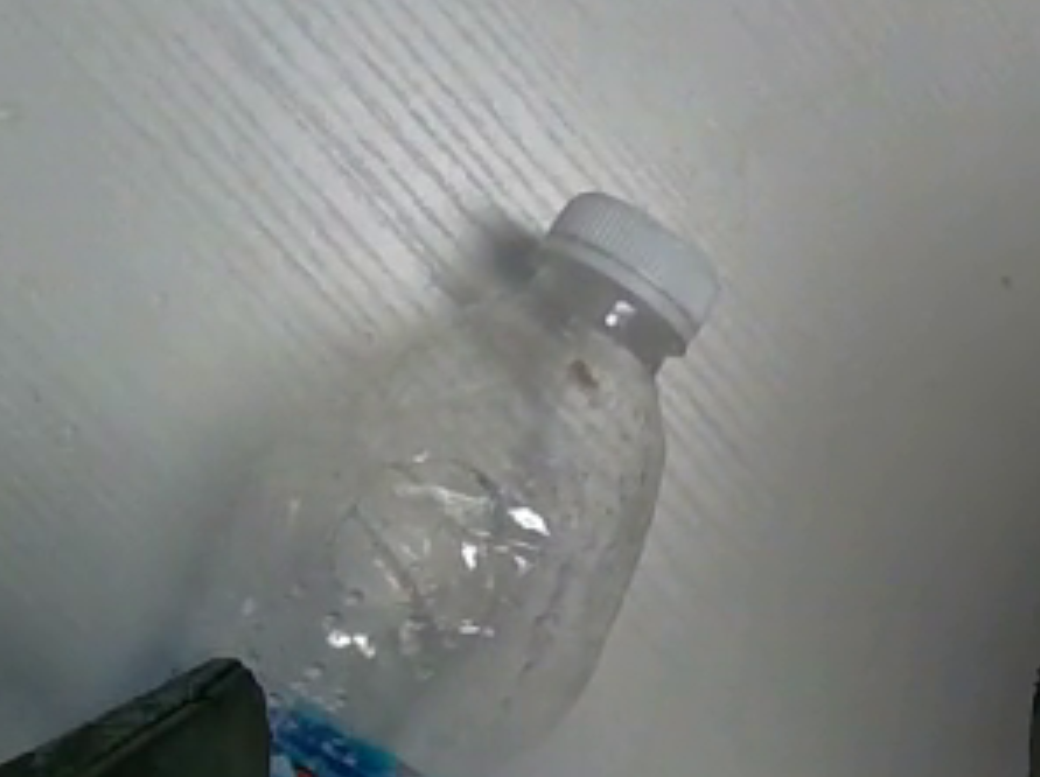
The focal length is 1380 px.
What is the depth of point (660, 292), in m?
0.23
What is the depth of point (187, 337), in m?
0.25
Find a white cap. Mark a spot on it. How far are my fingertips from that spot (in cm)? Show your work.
Where the fingertips would meet: pixel (641, 696), depth ≈ 14.9 cm
White cap: pixel (604, 232), depth ≈ 23.1 cm
Ahead = object depth - fingertip depth = 23.1 - 14.9 = 8.2 cm
Right of the fingertips ≈ -0.9 cm
Down from the fingertips ≈ -6.8 cm
Total distance = √(ahead² + right² + down²) = √(8.2² + (-0.9)² + (-6.8)²) = 10.7 cm
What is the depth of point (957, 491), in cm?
31.4
